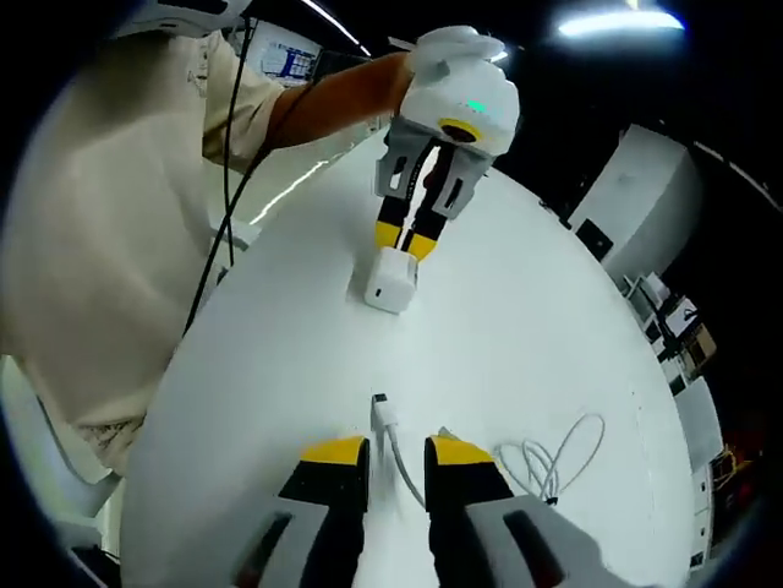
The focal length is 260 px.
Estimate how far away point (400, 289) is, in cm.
19.2
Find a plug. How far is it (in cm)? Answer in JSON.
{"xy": [393, 281], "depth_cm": 18.8}
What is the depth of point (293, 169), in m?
2.03
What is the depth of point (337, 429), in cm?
13.2
